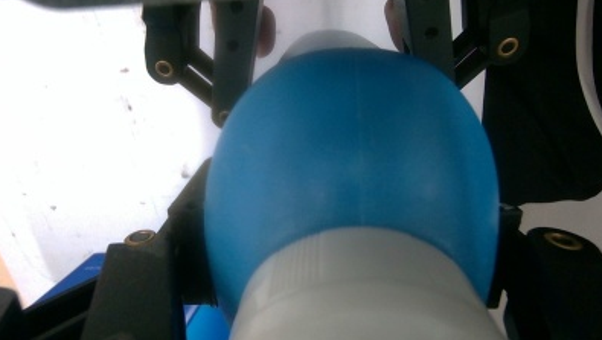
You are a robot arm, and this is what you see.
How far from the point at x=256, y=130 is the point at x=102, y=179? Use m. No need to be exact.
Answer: approximately 0.30 m
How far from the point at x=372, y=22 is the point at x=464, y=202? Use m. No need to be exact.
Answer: approximately 0.21 m
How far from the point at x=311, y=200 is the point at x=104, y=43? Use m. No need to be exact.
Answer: approximately 0.28 m
